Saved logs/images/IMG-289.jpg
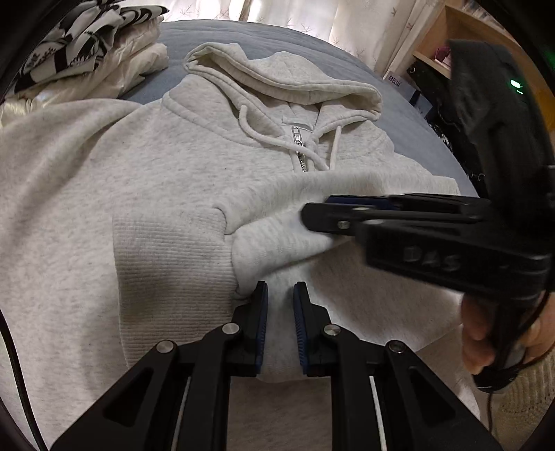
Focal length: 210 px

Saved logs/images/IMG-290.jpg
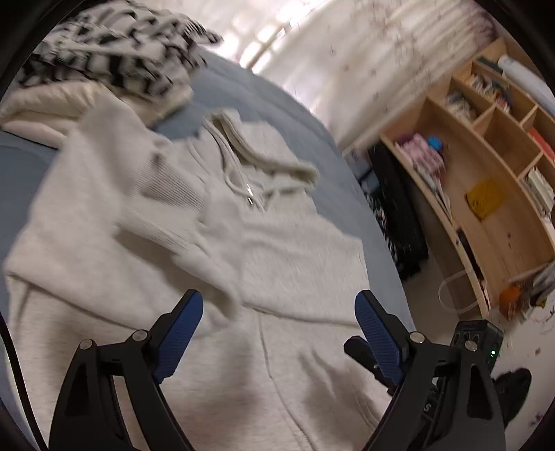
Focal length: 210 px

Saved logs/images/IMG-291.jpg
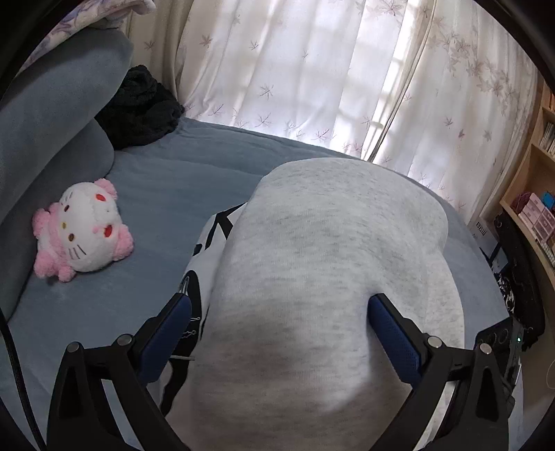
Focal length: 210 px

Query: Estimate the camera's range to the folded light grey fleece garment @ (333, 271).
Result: 13.4 centimeters.
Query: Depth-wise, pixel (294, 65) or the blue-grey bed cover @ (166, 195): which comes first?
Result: The blue-grey bed cover @ (166, 195).
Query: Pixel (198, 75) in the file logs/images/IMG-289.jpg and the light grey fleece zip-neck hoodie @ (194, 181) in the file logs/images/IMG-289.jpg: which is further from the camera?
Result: Pixel (198, 75) in the file logs/images/IMG-289.jpg.
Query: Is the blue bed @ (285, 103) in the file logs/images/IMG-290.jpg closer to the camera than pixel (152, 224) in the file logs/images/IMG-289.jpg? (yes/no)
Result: No.
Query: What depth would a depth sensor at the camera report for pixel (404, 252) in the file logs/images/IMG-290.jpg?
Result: 95.4 centimeters.
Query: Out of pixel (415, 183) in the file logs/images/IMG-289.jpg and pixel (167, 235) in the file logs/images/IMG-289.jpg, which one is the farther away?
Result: Pixel (415, 183) in the file logs/images/IMG-289.jpg.
